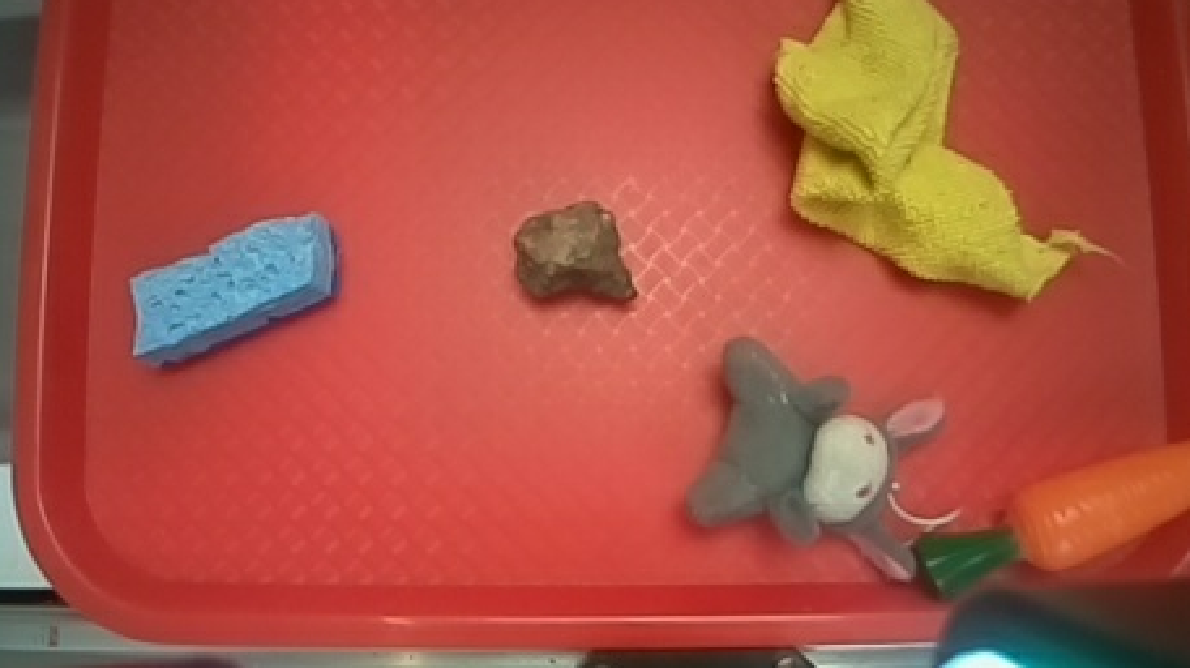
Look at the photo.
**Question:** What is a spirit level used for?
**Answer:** Checking whether a surface is level

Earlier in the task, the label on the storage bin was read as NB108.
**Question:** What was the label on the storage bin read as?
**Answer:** The storage bin's label was read as NB108.

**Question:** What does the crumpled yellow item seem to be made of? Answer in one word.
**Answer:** Fabric

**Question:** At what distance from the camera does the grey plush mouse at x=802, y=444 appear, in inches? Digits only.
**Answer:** 10.4

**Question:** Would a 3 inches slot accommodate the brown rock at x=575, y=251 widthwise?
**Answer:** yes

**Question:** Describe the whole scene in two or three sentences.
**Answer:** Several objects are spread out on a red textured tray seen from above. A sponge is on the left, a rock is near the middle, and a cloth is at the upper right. A long-eared stuffed animal and a toy carrot lie toward the lower right, and a dark object with a bright glow shows at the bottom right corner.

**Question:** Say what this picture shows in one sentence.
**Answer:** A red tray holds a handful of separate objects, including a sponge, a rock, a cloth, a soft toy and a toy carrot.

